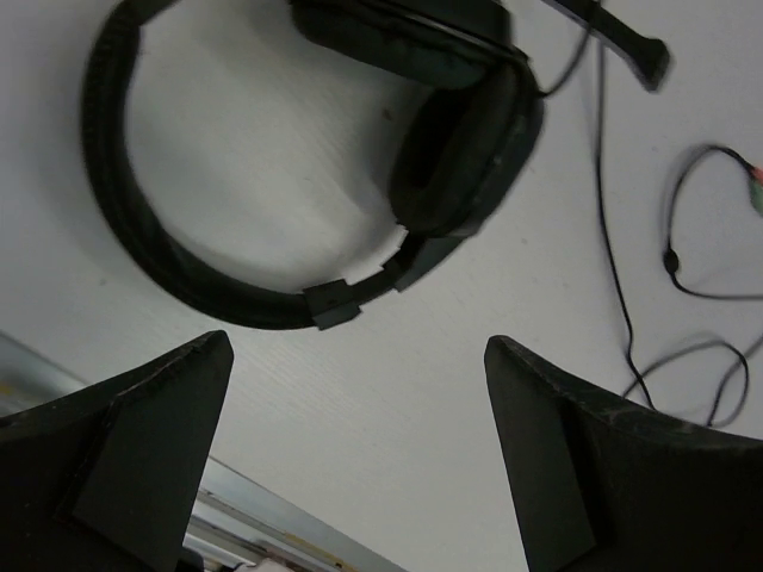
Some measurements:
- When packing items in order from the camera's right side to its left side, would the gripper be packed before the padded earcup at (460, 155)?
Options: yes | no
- no
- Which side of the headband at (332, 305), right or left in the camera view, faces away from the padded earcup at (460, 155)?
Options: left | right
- left
